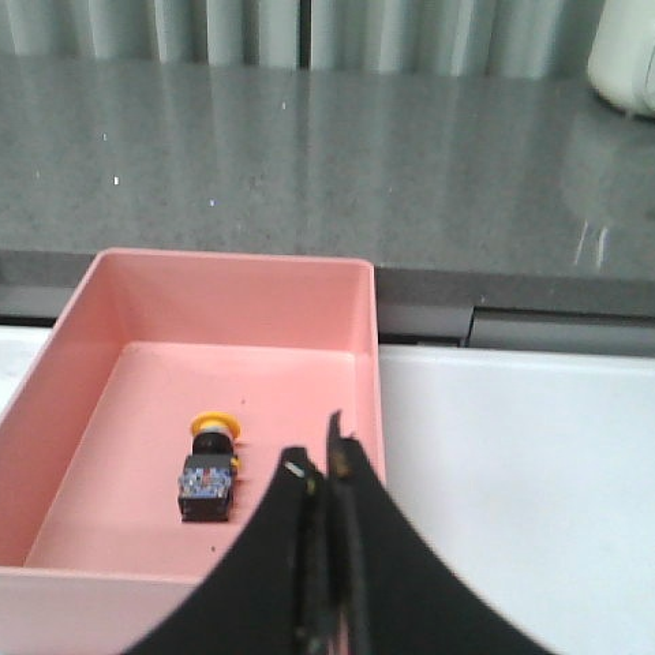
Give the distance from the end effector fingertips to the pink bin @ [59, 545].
roughly 15.8 in

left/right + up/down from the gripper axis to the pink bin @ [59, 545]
6.9 in left, 9.3 in down

